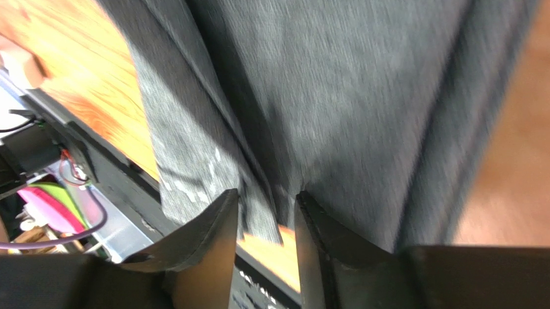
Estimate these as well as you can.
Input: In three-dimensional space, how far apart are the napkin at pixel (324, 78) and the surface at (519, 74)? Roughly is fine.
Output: 5 cm
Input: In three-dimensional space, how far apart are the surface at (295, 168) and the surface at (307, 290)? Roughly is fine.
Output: 6 cm
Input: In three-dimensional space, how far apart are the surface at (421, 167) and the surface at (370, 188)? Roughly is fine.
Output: 2 cm
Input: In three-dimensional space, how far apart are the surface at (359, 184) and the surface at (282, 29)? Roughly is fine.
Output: 6 cm
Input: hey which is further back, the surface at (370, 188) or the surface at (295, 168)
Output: The surface at (295, 168)
